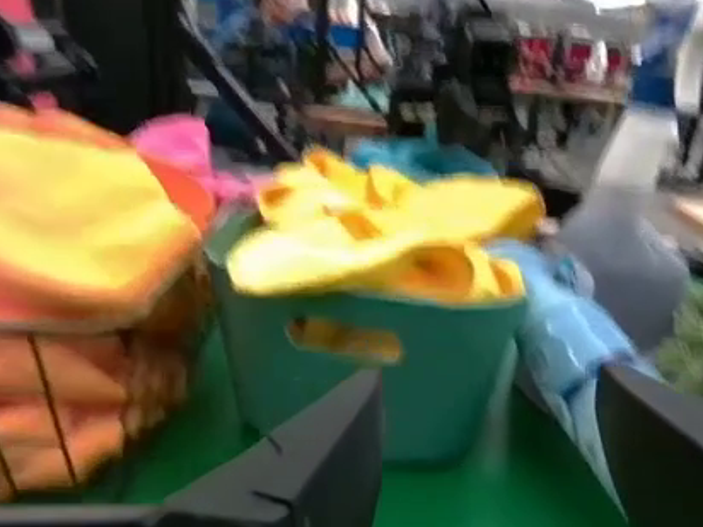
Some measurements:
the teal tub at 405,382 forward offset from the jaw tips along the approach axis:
17.3 centimeters
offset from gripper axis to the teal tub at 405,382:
left: 2.7 centimeters and down: 9.1 centimeters
